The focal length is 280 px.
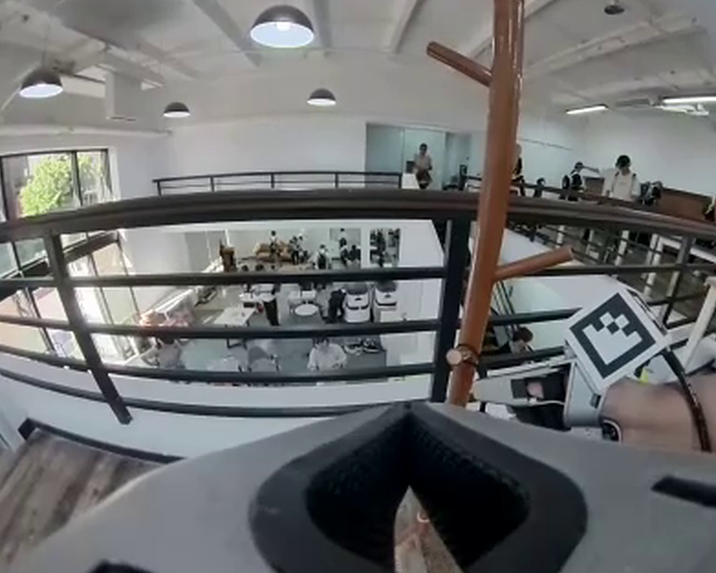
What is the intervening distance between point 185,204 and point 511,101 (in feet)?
2.468

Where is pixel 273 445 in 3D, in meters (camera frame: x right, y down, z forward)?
(-0.028, 0.051, 0.082)

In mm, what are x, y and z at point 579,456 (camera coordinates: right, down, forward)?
(60, 49, 56)

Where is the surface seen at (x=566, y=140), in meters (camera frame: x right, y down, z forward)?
(4.751, -3.413, 4.815)

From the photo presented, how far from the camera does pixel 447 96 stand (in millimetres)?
4882

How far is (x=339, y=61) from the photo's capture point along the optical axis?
178.48 inches

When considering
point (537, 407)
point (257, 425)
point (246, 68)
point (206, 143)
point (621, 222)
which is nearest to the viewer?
point (537, 407)

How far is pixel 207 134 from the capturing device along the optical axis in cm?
507.5

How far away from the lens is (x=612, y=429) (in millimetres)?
158

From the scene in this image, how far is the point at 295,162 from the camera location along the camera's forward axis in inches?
213.73

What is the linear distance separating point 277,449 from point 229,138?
255.95 inches

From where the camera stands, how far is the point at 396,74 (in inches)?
184.51

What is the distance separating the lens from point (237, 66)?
14.238ft

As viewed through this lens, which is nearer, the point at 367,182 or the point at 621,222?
the point at 621,222

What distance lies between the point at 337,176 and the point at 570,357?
592.2cm

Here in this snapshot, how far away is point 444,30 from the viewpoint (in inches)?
136.24

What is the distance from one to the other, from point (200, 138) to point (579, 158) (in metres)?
8.580

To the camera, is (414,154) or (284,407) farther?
(414,154)

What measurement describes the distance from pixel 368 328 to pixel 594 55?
5.548m

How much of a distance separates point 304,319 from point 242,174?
10.637 feet

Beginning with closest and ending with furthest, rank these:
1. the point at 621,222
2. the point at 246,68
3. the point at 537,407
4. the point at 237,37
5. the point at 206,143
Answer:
1. the point at 537,407
2. the point at 621,222
3. the point at 237,37
4. the point at 246,68
5. the point at 206,143

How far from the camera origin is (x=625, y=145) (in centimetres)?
376.2

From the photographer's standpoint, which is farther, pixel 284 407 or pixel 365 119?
pixel 365 119
